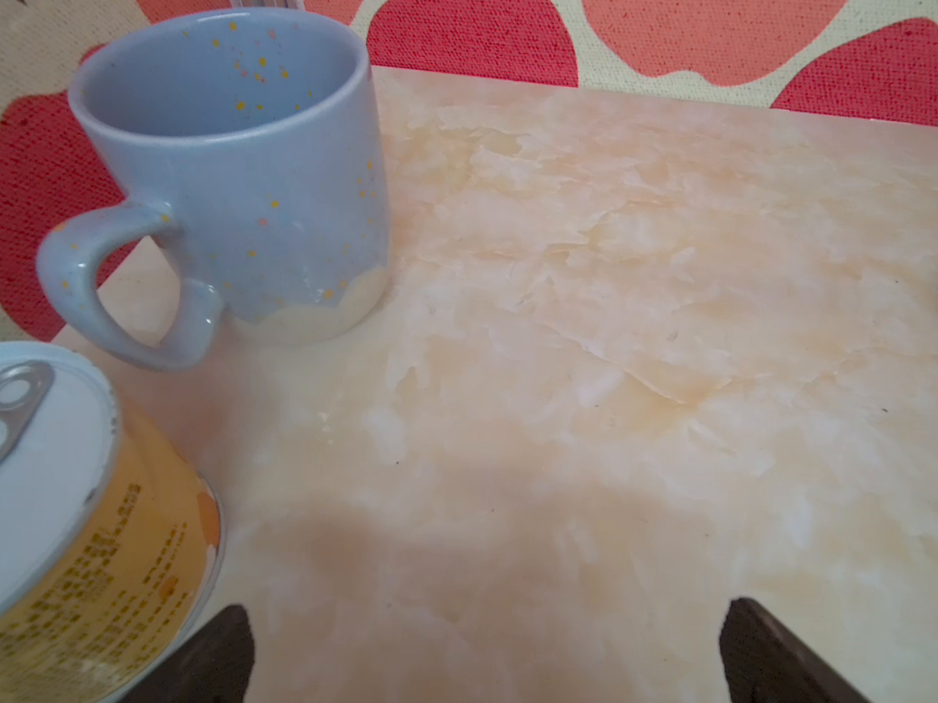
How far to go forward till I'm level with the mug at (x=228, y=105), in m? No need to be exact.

Roughly 0.15 m

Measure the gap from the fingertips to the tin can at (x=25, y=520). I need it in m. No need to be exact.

Roughly 0.10 m

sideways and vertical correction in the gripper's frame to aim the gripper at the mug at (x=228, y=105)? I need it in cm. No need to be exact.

10 cm left, 9 cm up

